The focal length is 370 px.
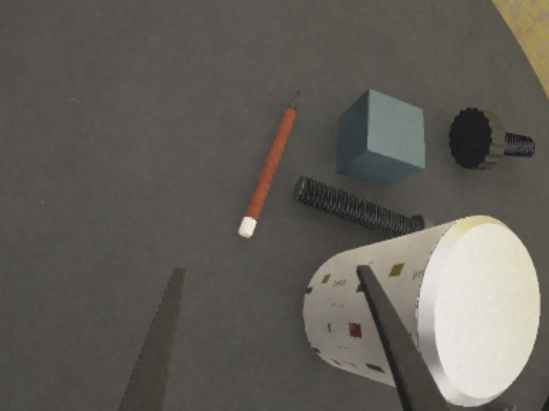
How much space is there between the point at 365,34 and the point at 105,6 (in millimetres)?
206

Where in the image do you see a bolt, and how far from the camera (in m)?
(356,209), 0.214 m

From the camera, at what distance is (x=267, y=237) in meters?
0.214

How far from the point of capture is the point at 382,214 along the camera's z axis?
218 mm

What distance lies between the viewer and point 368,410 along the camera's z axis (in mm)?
207

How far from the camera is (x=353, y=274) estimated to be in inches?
6.50

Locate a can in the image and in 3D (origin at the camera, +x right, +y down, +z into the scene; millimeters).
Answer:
[440, 302], at (55, 32, 111)

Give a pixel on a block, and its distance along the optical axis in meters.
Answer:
(380, 139), 0.203 meters

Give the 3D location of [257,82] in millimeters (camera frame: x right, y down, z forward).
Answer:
(-11, -81, 236)

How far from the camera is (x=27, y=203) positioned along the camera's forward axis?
175 mm

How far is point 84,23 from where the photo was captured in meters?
0.209

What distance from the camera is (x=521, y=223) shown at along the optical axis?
28.9cm

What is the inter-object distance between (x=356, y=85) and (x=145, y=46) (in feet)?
0.505

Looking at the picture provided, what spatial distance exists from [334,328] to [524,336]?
0.087 metres

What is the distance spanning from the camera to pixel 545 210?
1.009 ft

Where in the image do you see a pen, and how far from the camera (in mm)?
(268,170), 215 mm

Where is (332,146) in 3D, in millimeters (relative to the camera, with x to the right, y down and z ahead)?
(39, -39, 242)
